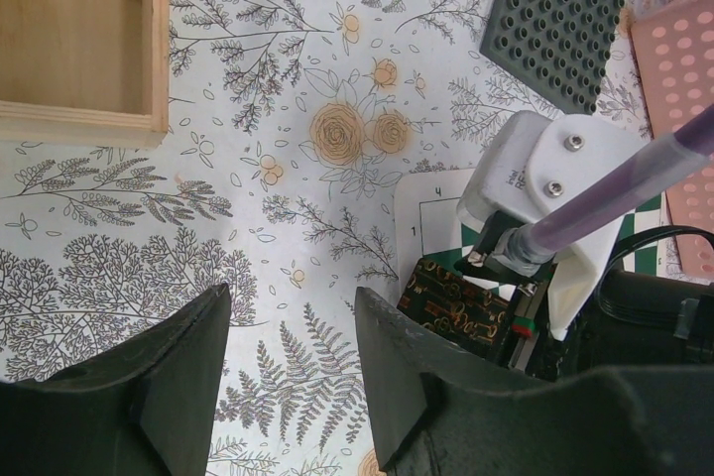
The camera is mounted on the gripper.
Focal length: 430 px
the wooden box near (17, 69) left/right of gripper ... Left.
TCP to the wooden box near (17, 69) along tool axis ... 107 mm.
